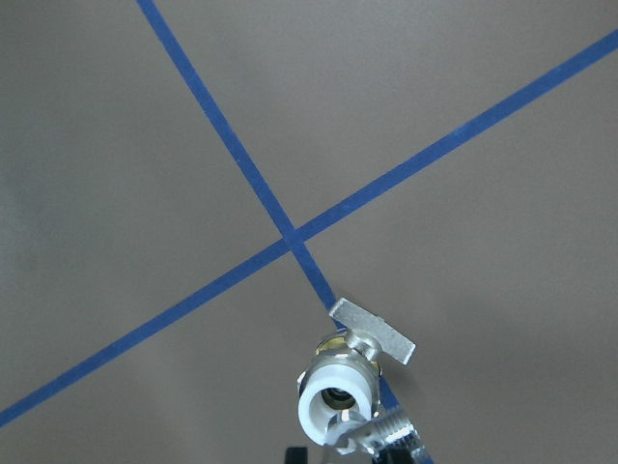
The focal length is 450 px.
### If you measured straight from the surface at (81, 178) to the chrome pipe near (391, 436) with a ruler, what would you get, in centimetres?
27.5 centimetres

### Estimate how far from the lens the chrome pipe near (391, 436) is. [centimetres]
15.9 centimetres

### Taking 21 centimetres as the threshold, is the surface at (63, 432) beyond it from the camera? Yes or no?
Yes

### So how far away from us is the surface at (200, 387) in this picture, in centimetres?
31.2 centimetres

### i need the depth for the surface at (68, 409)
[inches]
12.9 inches

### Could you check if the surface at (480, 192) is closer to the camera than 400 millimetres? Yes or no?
Yes

